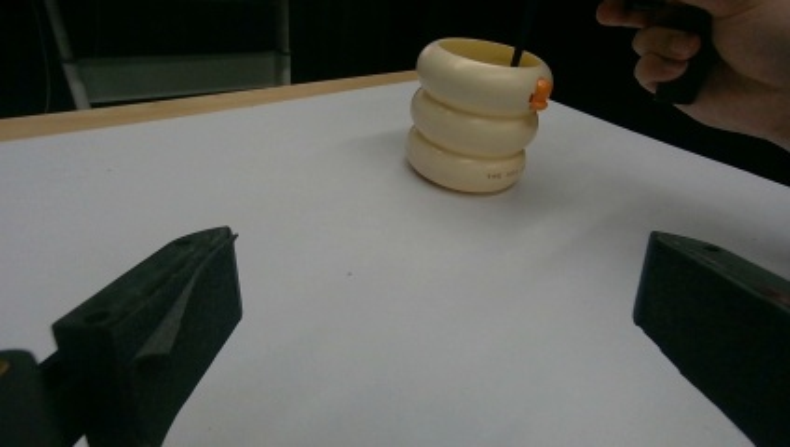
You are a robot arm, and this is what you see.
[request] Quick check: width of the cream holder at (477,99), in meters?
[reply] About 0.10 m.
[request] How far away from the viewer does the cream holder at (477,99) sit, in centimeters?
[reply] Depth: 28 cm.
